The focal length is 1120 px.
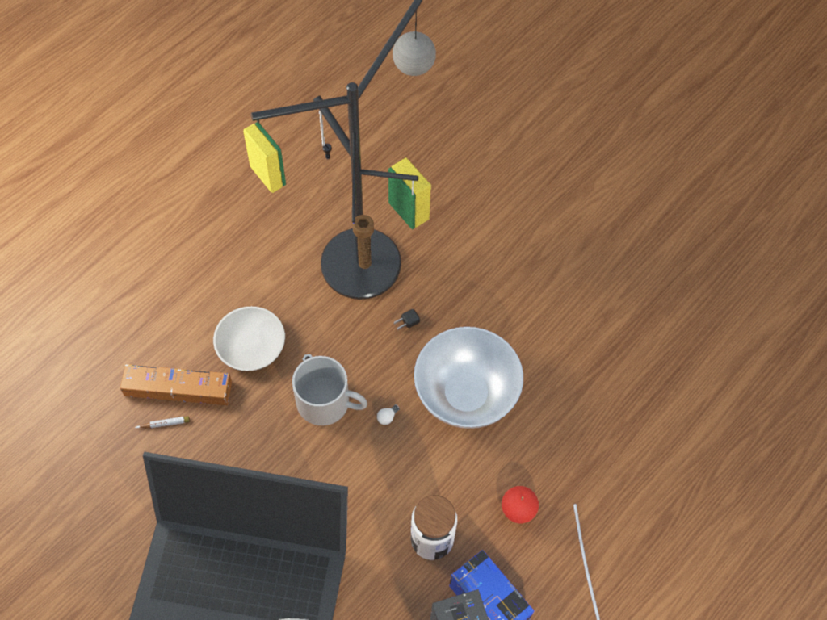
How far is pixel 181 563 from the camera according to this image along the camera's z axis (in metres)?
1.78

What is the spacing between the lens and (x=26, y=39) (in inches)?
89.76

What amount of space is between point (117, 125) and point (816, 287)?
4.449ft

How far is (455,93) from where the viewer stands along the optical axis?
7.337ft

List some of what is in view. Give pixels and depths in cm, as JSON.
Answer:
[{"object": "bowl", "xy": [468, 377], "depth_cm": 195.0}, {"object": "pen", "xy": [165, 422], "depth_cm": 189.6}]

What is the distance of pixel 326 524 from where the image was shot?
173.4 cm

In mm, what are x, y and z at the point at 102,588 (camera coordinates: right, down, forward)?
(-492, 440, 1778)

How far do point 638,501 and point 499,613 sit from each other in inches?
12.68

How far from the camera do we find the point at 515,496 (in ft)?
5.91

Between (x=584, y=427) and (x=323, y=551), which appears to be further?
(x=584, y=427)

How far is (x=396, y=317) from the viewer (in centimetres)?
200.5

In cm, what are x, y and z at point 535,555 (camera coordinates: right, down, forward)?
(19.7, 39.6, 181.4)

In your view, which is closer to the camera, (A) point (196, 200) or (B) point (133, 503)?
(B) point (133, 503)

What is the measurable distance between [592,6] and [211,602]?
1.42 meters

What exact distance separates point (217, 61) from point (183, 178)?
0.931 feet

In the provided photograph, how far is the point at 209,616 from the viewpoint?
1749 millimetres

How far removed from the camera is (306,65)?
7.420ft
